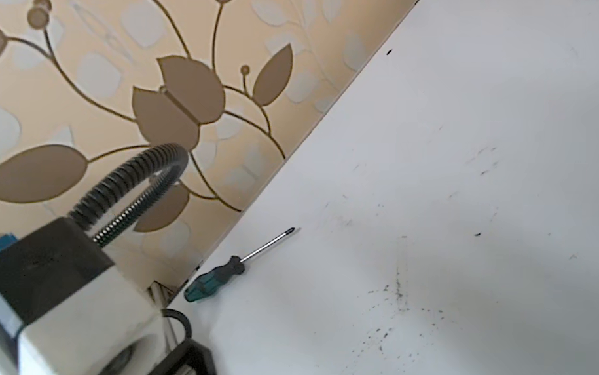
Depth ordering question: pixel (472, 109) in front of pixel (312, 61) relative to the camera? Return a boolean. true
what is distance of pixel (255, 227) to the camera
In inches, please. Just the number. 27.7
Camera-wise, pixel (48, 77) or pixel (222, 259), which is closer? pixel (48, 77)
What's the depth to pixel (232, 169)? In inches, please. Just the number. 31.3
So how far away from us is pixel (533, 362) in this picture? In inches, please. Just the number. 15.1
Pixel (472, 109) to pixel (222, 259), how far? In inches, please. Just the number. 16.6
